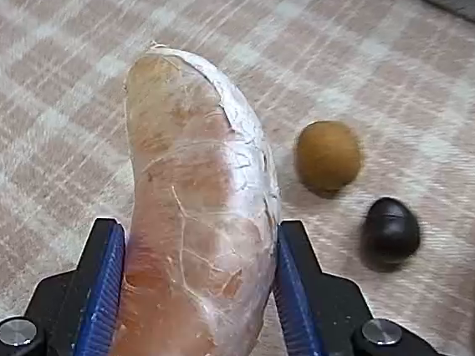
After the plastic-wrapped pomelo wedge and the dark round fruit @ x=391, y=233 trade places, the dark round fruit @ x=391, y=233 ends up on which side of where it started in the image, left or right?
left
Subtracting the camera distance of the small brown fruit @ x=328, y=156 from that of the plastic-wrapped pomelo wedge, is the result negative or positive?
negative
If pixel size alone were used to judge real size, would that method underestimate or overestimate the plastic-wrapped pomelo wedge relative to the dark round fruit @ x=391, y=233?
overestimate
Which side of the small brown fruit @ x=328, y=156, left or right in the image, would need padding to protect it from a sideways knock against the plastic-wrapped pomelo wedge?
left
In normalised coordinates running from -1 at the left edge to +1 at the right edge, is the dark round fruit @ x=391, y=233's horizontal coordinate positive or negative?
positive
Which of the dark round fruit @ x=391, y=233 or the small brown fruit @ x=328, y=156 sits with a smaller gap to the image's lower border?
the dark round fruit
